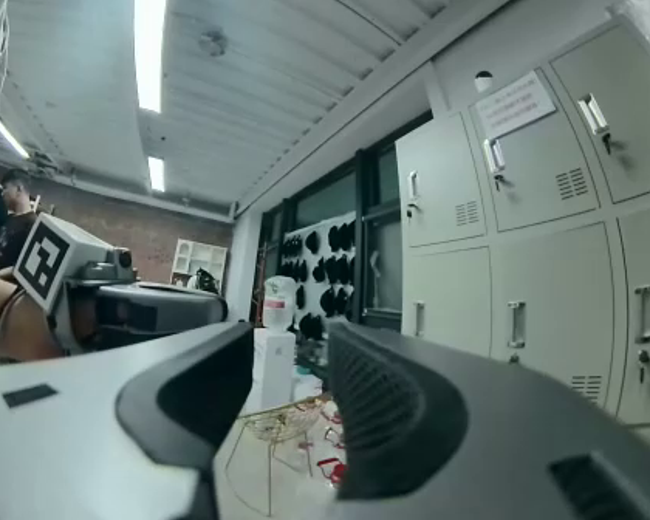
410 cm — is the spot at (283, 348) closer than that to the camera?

yes

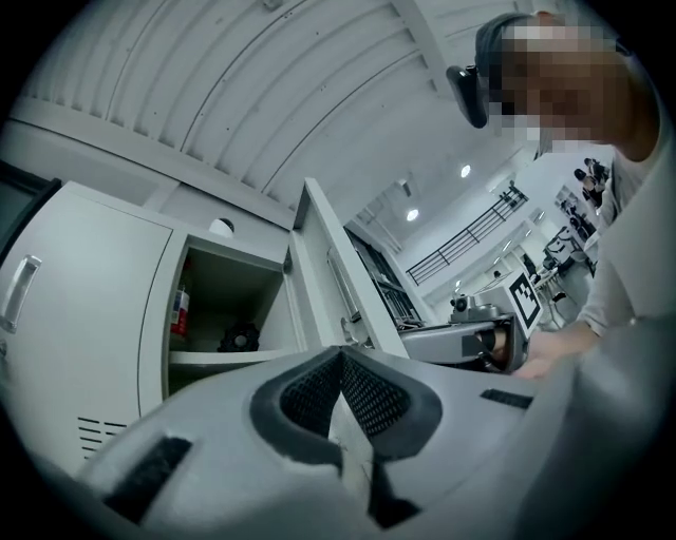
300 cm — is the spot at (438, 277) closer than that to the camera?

no

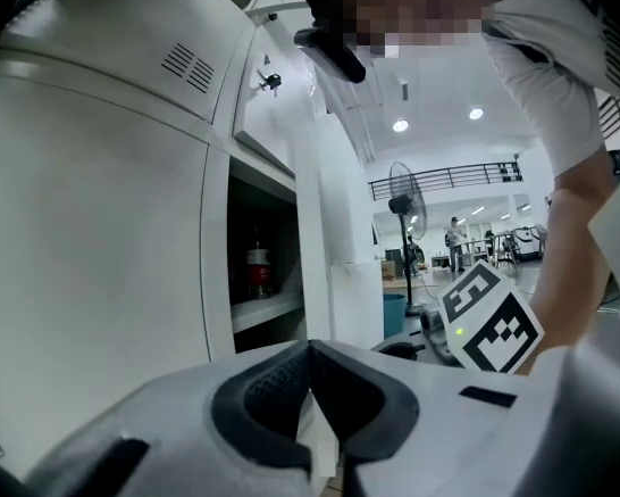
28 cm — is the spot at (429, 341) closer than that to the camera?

yes

